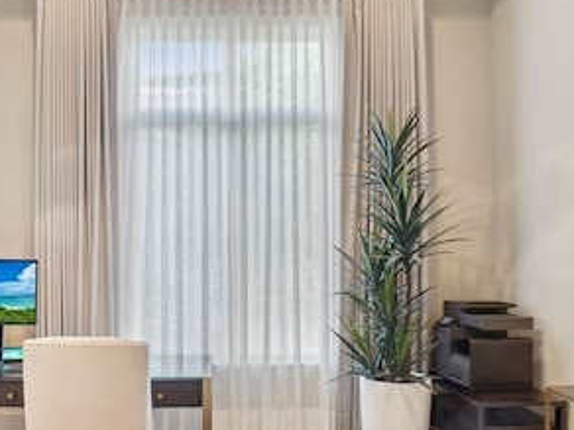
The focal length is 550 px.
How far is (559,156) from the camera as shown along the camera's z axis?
3283 millimetres

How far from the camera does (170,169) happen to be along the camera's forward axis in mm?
3648

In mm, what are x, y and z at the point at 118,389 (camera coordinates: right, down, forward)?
(-777, 804, 2408)

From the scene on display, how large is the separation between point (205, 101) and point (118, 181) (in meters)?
0.78

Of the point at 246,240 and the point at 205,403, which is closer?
the point at 205,403

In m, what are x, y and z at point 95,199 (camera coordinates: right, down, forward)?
(-1.26, -0.10, 3.51)

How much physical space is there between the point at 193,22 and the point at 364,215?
66.9 inches

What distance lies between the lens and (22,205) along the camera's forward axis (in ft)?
11.8

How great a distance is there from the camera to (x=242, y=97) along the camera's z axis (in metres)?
3.73

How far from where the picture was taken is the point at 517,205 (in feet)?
12.0

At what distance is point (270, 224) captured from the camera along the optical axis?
3686 millimetres

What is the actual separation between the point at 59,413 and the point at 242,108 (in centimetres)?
221

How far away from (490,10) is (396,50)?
0.77m

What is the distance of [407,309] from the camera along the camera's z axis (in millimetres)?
3563

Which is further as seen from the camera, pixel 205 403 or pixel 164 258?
pixel 164 258

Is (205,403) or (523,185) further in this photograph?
(523,185)

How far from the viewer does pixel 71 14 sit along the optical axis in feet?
11.9

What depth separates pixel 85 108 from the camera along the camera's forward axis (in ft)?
11.7

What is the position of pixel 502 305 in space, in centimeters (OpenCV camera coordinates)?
(128, 56, 350)

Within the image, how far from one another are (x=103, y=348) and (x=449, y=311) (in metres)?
2.21

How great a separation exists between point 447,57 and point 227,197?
70.5 inches
